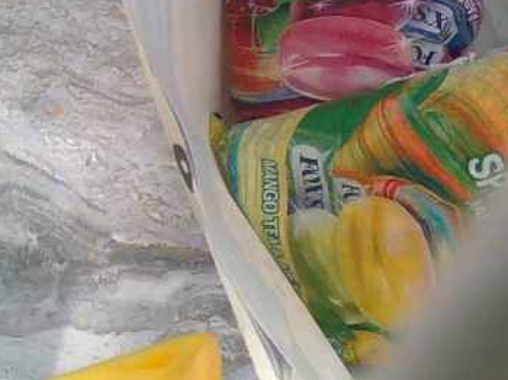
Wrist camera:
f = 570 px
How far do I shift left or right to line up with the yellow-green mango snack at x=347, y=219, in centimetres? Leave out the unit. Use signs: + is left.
-0.5
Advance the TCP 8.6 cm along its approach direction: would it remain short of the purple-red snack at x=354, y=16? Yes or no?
yes
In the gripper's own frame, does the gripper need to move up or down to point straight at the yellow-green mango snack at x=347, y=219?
down
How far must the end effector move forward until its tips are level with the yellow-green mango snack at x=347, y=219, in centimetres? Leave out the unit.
9.5
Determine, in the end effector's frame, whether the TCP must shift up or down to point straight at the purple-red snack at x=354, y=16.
up
